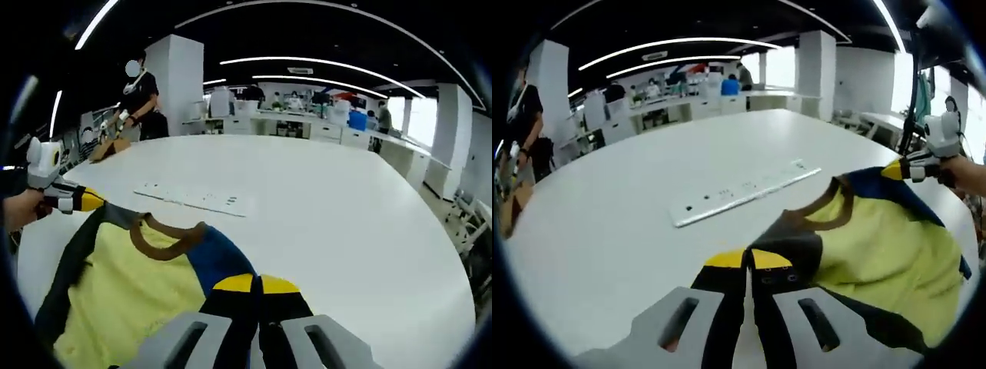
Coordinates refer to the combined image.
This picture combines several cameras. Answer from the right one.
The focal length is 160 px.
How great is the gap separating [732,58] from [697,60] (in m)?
1.25

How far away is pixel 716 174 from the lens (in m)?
0.31

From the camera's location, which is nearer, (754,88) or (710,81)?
(710,81)

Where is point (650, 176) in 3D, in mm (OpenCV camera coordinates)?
(-205, -11, 304)

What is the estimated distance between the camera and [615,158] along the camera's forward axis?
405 mm

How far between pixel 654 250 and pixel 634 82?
238.20 inches

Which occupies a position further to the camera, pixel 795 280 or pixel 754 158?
pixel 754 158

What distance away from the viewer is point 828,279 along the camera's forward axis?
127 millimetres

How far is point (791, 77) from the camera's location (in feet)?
12.98

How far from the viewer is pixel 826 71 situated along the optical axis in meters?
2.85

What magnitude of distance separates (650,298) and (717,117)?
2.431 ft

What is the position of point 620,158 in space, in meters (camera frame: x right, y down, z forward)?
(-0.399, -0.073, 0.398)

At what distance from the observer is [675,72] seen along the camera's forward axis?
4231mm

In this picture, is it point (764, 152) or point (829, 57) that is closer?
point (764, 152)

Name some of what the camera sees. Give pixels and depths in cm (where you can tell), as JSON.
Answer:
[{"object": "white table", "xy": [609, 230]}, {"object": "flat white strip", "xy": [740, 192], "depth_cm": 25.9}, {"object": "garment", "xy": [879, 254]}]

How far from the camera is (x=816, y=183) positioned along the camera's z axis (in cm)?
27.5

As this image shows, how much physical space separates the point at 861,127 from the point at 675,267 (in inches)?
101.11

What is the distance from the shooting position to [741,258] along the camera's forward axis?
95 millimetres
